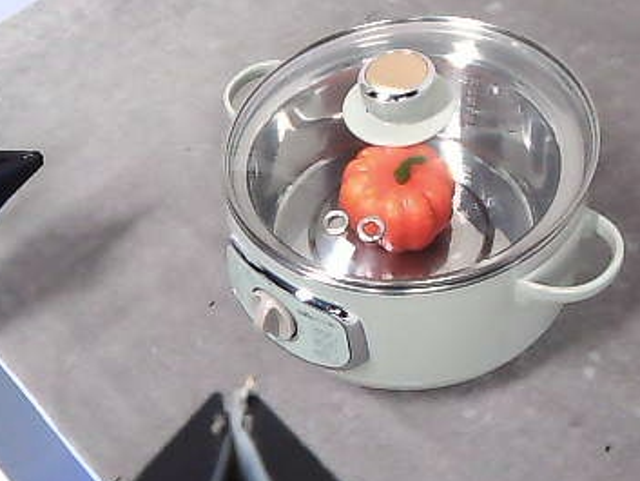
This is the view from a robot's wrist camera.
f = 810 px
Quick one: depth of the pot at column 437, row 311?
487 millimeters
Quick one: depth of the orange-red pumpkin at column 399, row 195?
560 millimeters
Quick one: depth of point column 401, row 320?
492 millimeters
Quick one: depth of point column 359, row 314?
495 millimeters
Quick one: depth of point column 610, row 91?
745 millimeters
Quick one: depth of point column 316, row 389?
590 millimeters
